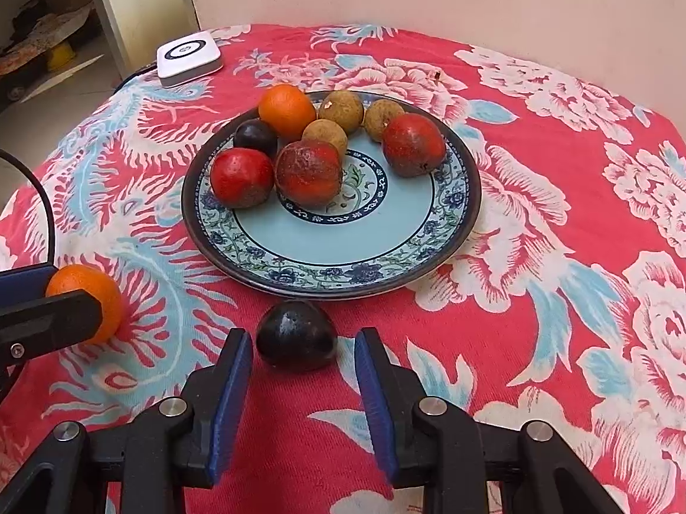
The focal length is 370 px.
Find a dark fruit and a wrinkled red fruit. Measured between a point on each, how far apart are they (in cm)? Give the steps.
Dark fruit: pixel (296, 337), depth ~ 11.5 cm
Wrinkled red fruit: pixel (240, 174), depth ~ 16.0 cm
Offset across the image ~ 6.7 cm
Depth offset = 16.0 - 11.5 = 4.5 cm
Straight-line distance = sqrt(offset across the image**2 + depth offset**2) = sqrt(6.7**2 + 4.5**2) = 8.1 cm
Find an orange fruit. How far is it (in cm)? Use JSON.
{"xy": [286, 108], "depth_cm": 18.5}
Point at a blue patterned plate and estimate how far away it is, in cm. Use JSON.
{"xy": [388, 230], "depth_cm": 16.2}
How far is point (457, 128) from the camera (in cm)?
20.9
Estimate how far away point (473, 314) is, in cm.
13.6
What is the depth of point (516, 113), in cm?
21.8
